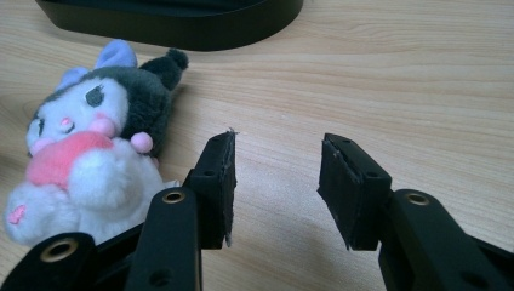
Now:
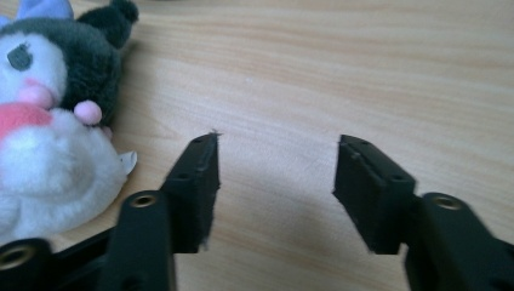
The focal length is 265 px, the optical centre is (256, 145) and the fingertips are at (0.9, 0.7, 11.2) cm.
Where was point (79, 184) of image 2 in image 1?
[130, 202]
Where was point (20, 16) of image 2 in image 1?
[97, 66]
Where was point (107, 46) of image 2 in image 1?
[161, 87]
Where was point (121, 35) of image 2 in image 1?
[173, 79]
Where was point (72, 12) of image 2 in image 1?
[136, 62]
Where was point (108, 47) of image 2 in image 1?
[162, 88]
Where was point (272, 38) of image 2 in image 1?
[306, 79]
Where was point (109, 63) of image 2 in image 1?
[162, 101]
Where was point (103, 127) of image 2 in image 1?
[152, 157]
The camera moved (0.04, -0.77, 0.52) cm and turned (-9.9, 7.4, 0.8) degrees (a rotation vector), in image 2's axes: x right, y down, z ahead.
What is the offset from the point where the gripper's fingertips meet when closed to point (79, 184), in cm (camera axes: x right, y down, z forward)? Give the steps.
Match in image 1: (130, 202)
Lens distortion: small
Corrected for the turn = (130, 202) rotated by (9.9, -7.4, -0.8) degrees = (89, 160)
Shift in y = 160 - 184 = -24 px
Pixels from centre = 160 - 145 = 15 px
Depth = (focal length * move down - pixels from centre * move ahead) / shift = (265 * (-0.77) - 15 * 0.52) / (-24) = (-204.05 - 7.8) / (-24) = -211.85 / (-24) = 8.8 cm
Right of the camera = (x - centre x) * depth / focal length = (79 - 256) * 8.8 / 265 = -5.9 cm
Down from the camera = (y - centre y) * depth / focal length = (184 - 145) * 8.8 / 265 = 1.3 cm
From the fingertips = (right, down, depth) - fingertips = (-5.9, 1.3, 8.8) - (0.9, 0.7, 11.2) = (-6.8, 0.6, -2.4) cm
Would closing now pinch that exact spot? no
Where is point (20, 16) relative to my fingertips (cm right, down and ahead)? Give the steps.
Match in image 1: (97, 66)
Lens distortion: small
Corrected for the turn = (97, 66) rotated by (9.9, -7.4, -0.8) degrees = (30, 5)
Shift in y = 5 - 16 = -11 px
Pixels from centre = 5 - 145 = -140 px
Depth = (focal length * move down - pixels from centre * move ahead) / shift = (265 * (-0.77) - (-140) * 0.52) / (-11) = (-204.05 - (-72.8)) / (-11) = -131.25 / (-11) = 11.9 cm
Right of the camera = (x - centre x) * depth / focal length = (20 - 256) * 11.9 / 265 = -10.6 cm
Down from the camera = (y - centre y) * depth / focal length = (16 - 145) * 11.9 / 265 = -5.8 cm
From the fingertips = (right, down, depth) - fingertips = (-10.6, -5.8, 11.9) - (0.9, 0.7, 11.2) = (-11.5, -6.5, 0.7) cm
Would closing now pinch that exact spot? no
